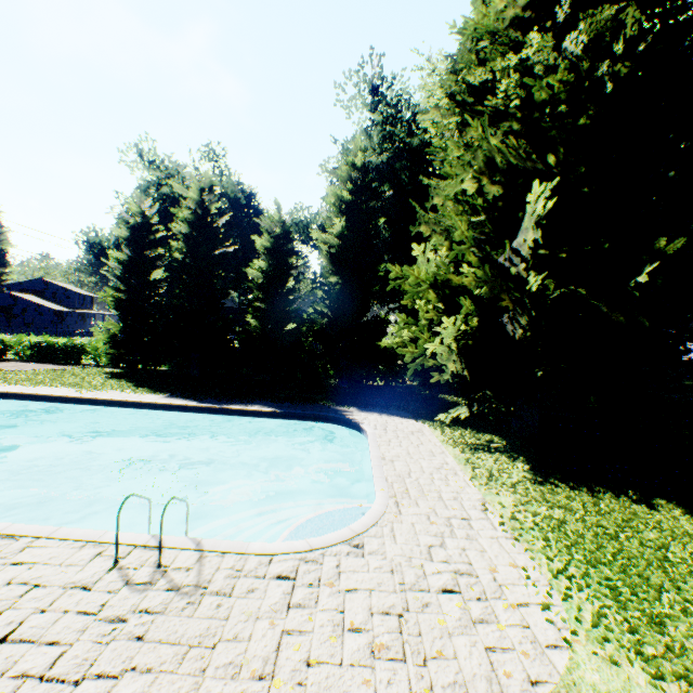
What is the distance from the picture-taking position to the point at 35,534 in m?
5.83

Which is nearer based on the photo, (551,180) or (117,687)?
(117,687)

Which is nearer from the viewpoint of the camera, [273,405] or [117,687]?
[117,687]

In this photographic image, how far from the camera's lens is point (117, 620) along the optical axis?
170 inches

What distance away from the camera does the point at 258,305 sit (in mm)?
23812

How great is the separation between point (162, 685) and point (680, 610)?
6.95 m

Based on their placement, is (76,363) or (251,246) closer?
(76,363)

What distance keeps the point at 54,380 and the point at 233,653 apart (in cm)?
2099

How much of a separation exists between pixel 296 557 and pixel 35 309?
7191 cm

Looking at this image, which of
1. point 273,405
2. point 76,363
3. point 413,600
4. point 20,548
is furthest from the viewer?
point 76,363

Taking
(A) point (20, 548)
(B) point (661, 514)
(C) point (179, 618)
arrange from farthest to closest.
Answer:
(B) point (661, 514)
(A) point (20, 548)
(C) point (179, 618)

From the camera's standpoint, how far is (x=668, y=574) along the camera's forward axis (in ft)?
19.3

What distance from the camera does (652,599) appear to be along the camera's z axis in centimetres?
525

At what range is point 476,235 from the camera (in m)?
14.5

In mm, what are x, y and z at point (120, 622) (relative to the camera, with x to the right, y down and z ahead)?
(-2807, 3427, 4309)

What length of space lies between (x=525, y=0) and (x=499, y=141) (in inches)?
176

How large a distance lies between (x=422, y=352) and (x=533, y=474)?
230 inches

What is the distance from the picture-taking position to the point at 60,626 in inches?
165

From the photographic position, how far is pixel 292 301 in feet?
78.7

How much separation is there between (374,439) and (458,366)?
4.09 meters

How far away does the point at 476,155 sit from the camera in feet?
41.2

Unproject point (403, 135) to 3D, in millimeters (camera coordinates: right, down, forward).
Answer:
(4783, -17722, 29156)

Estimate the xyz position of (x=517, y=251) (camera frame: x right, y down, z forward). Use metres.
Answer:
(6.75, -3.75, 13.72)
